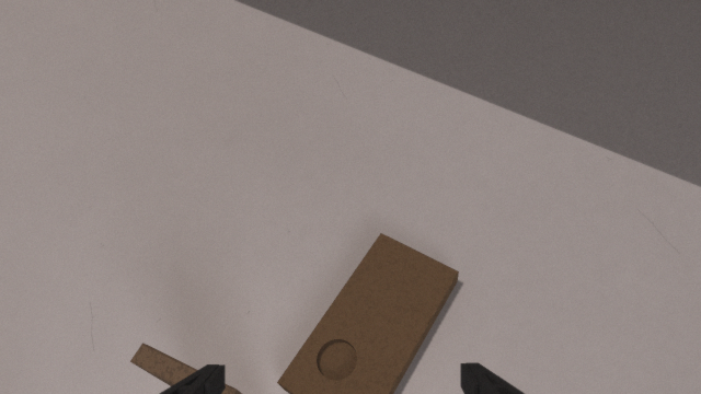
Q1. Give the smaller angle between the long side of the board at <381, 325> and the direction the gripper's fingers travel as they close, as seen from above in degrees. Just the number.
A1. 56

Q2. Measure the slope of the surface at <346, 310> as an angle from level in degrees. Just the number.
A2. 0

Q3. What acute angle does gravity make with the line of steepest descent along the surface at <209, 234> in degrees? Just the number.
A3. 90

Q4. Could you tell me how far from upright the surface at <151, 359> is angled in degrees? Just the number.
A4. 90

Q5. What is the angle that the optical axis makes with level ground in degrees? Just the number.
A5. 54

